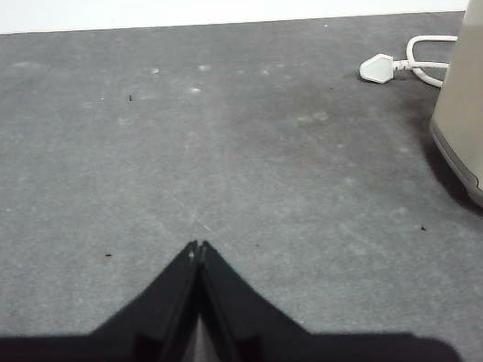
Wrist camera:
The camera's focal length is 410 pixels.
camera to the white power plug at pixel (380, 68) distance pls About 494 millimeters
